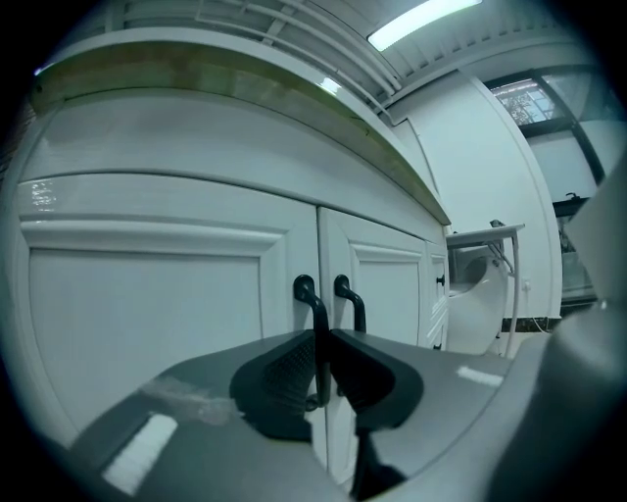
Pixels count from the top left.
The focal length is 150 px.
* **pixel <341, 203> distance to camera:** 14 cm
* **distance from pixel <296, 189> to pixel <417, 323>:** 32 cm
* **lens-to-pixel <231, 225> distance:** 8 cm
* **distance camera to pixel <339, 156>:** 15 cm
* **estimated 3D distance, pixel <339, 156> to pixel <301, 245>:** 11 cm
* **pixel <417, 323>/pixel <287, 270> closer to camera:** pixel <287, 270>
